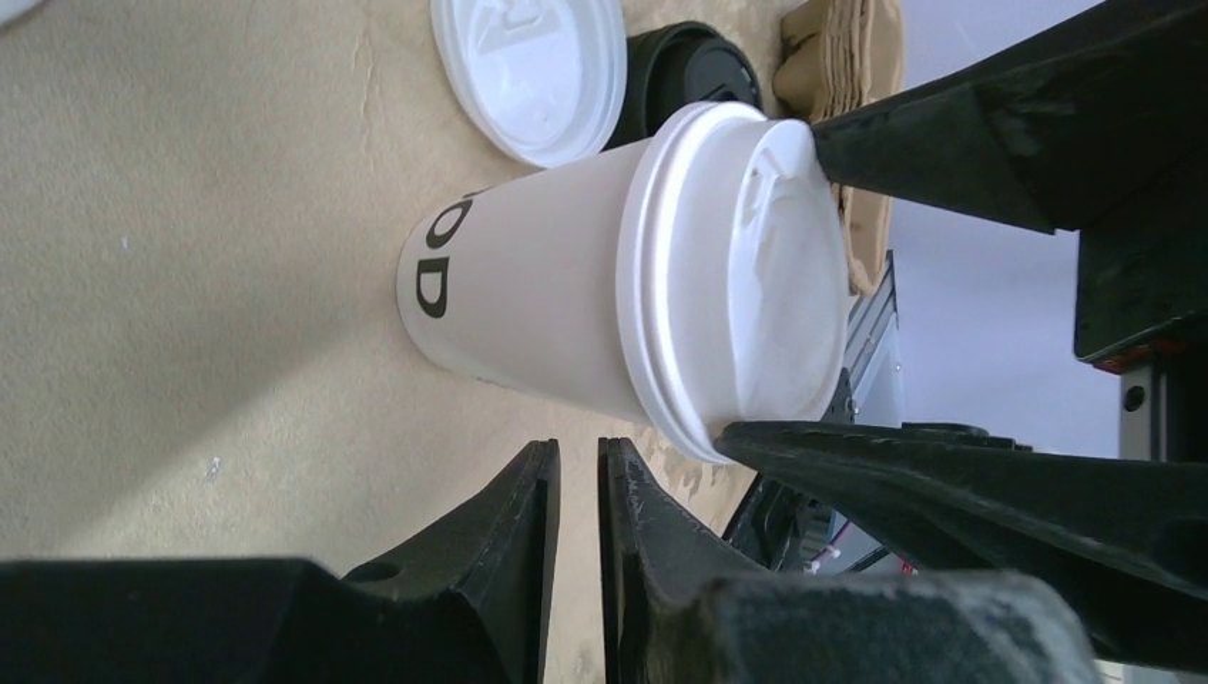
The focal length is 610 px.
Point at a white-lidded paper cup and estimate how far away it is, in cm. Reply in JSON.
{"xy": [623, 285], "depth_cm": 12.6}
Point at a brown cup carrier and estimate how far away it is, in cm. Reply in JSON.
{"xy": [841, 71], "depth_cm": 37.4}
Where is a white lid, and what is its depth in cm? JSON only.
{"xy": [530, 50], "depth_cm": 23.2}
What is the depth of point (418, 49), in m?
0.199
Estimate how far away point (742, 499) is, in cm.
42.3
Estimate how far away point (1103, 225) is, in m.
0.155
